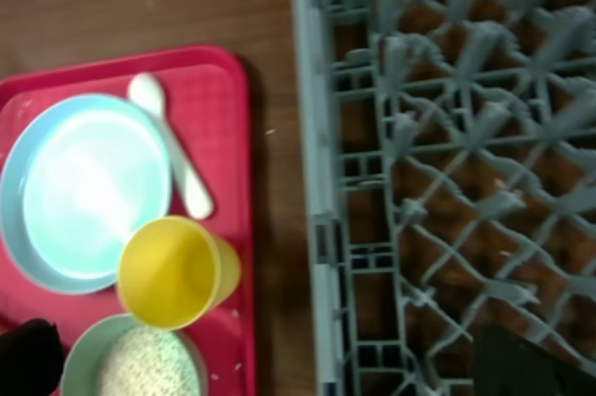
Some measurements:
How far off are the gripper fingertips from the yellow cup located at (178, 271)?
0.282 m
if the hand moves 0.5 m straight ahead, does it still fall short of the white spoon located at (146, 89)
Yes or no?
No
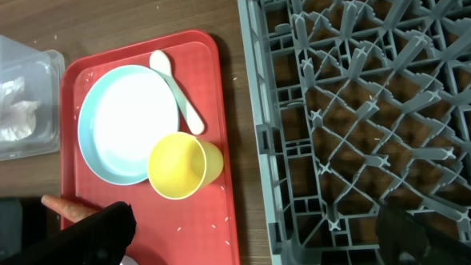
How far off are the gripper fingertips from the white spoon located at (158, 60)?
0.365 m
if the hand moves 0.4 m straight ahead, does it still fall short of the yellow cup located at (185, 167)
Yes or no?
No
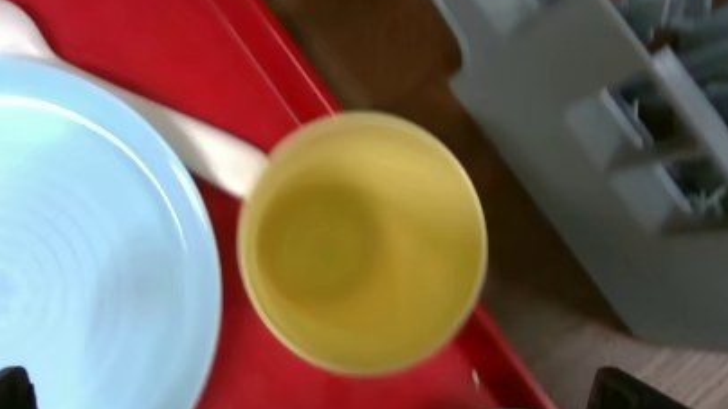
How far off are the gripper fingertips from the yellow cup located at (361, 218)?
0.152 m
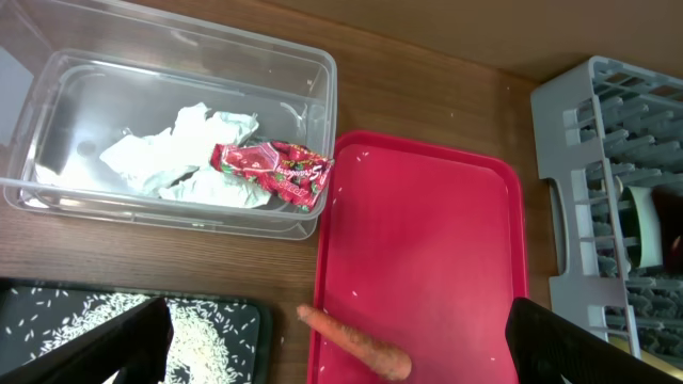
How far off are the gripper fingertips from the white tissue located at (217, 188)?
0.322 m
